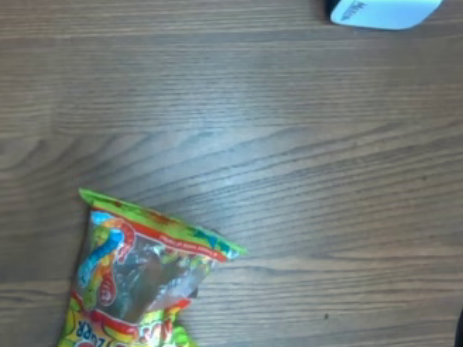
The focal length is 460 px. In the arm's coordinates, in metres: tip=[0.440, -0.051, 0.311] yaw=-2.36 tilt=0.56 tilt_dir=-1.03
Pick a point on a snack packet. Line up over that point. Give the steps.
Snack packet: pixel (151, 256)
Going straight down, the gripper lands at: (155, 226)
Gap right in the image ≈ -0.003 m
Gap up in the image ≈ -0.023 m
Image right, in the arm's axes = (cos(yaw), sin(yaw)) = (cos(-2.36), sin(-2.36)) = (-0.710, -0.704)
Image up, in the arm's axes = (-sin(yaw), cos(yaw)) = (0.704, -0.710)
Move = gap right * image right + gap up * image up = -0.003 * (-0.710, -0.704) + (-0.023) * (0.704, -0.710) = (-0.014, 0.018) m
New position = tip + move = (0.440, -0.051) + (-0.014, 0.018) = (0.426, -0.033) m
Length of the move = sqrt((-0.014)^2 + 0.018^2) = 0.023 m
Lined up already (within 0.02 m)? 0.023 >= 0.02, so no
